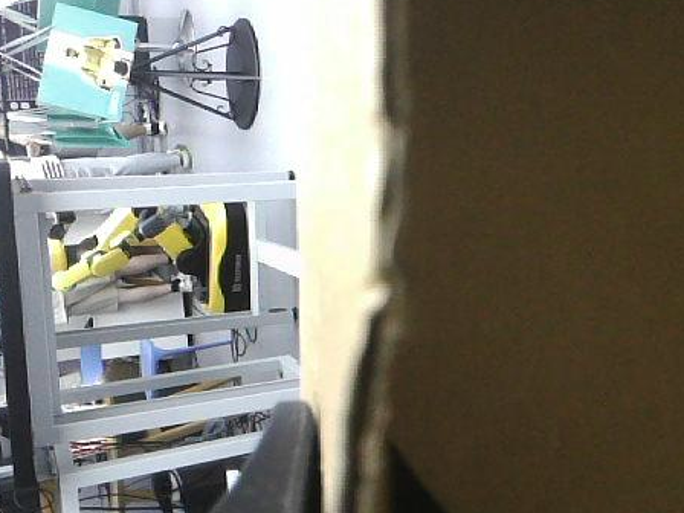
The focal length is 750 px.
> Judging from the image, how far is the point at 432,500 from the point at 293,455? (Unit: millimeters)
19mm
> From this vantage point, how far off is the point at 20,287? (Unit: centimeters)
164.0cm
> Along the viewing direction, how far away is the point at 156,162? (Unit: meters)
3.896m
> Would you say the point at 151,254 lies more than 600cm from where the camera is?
No
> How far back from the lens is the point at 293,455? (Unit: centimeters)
9.6cm
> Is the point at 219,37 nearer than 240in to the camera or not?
Yes
